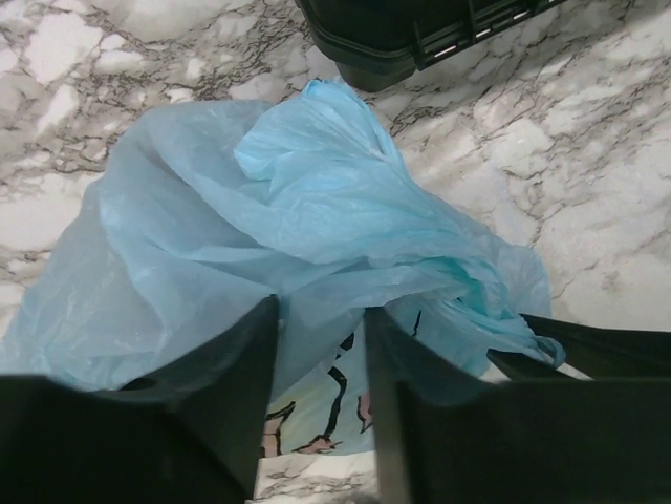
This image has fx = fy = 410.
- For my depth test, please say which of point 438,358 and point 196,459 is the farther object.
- point 438,358
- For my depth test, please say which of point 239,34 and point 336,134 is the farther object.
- point 239,34
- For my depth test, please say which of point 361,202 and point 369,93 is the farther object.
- point 369,93
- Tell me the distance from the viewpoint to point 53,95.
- 0.292 meters
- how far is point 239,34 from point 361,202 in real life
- 0.208 meters
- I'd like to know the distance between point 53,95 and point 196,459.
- 0.327 meters
